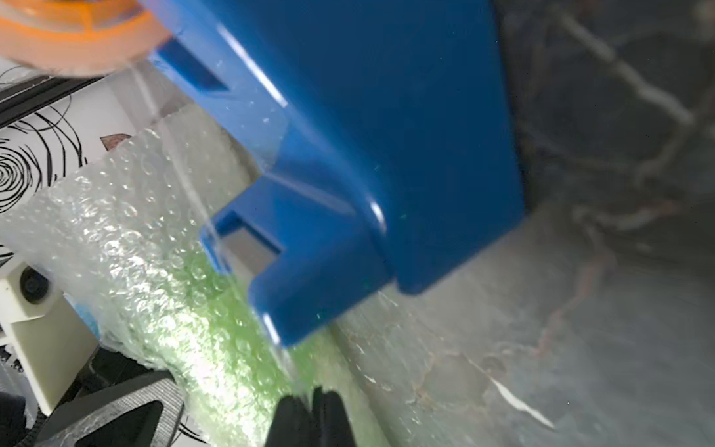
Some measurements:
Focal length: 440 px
The surface at (627, 436): how much farther than the surface at (677, 359) in meters?
Answer: 0.020 m
Of the surface at (563, 444) and the surface at (234, 414), which lies nearer to the camera?
A. the surface at (234, 414)
B. the surface at (563, 444)
Answer: B
Is the surface at (45, 373) more than 0.5 m from where the picture was taken?
A. Yes
B. No
Answer: B
Range to the surface at (617, 324)?
A. 0.037 m
B. 0.161 m
C. 0.078 m
Answer: C
What is the distance between the camera and the surface at (553, 220)?
A. 0.026 m
B. 0.045 m
C. 0.076 m
Answer: C
What is the Euclidean distance between the surface at (677, 359) and the surface at (563, 444)?
A. 0.078 m
B. 0.049 m
Answer: B
